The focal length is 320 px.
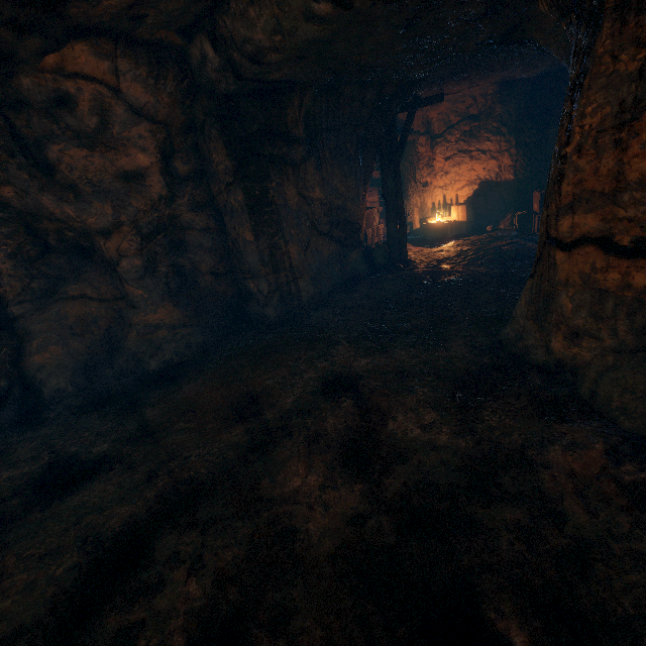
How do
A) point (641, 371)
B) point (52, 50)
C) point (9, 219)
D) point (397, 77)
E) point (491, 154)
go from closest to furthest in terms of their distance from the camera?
1. point (641, 371)
2. point (52, 50)
3. point (9, 219)
4. point (397, 77)
5. point (491, 154)

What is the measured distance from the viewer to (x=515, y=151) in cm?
1091

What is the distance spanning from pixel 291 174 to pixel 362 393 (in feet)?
16.7

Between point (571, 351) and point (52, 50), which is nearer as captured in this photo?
point (571, 351)

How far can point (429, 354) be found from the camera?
193 inches

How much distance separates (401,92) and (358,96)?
1.31m

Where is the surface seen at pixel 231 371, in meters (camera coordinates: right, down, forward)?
(-1.49, 0.80, 5.28)

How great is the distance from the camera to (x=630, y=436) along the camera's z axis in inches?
115

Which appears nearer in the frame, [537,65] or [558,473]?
[558,473]

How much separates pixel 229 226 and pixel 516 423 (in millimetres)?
6215

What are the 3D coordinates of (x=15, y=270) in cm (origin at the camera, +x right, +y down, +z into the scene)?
(-559, -96, 588)

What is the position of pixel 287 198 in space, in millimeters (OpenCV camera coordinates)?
(-790, -2747, 7117)

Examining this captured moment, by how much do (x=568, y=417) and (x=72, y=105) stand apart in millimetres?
7752

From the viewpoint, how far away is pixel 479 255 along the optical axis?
9.26 metres

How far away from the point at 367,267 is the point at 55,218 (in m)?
7.58

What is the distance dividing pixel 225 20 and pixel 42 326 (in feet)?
19.1

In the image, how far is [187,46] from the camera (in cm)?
527

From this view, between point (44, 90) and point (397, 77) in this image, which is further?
point (397, 77)

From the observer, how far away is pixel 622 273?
9.77 feet

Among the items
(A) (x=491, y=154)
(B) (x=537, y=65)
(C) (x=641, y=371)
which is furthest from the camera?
(A) (x=491, y=154)

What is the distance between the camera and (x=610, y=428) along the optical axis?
3059 mm

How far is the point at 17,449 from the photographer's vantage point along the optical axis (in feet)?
14.9

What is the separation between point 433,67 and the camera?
6.69m
